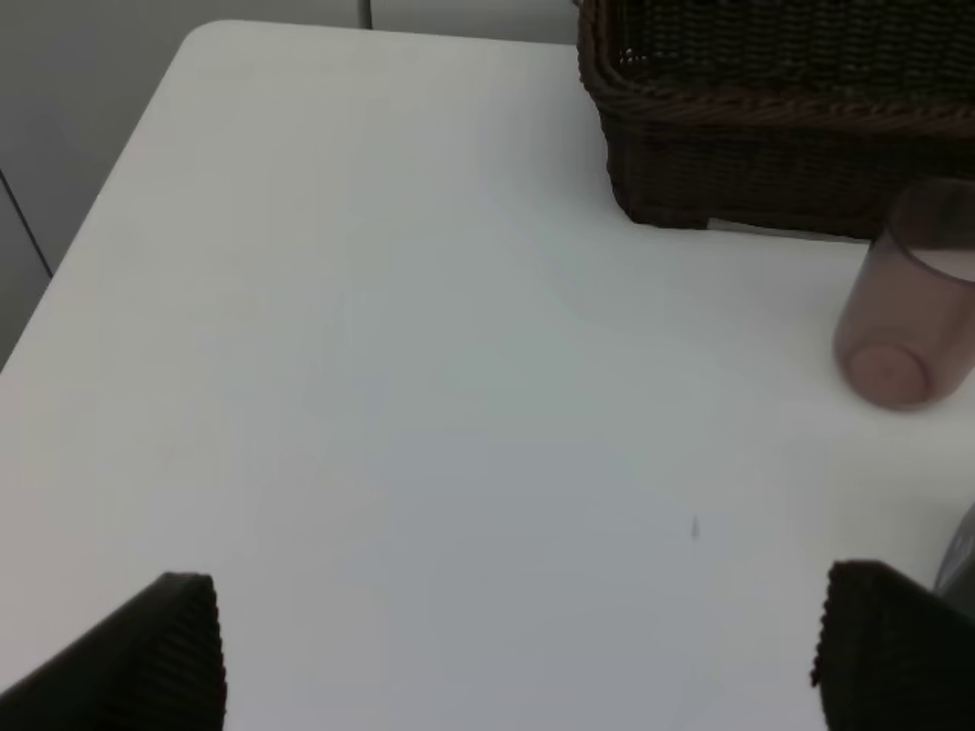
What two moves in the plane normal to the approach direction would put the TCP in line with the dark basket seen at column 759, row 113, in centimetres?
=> Just 12.6 cm right and 1.5 cm up.
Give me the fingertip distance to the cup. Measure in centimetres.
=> Around 34.8 cm, I'd say.
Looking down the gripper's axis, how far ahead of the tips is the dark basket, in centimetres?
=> Something like 35.8 cm.
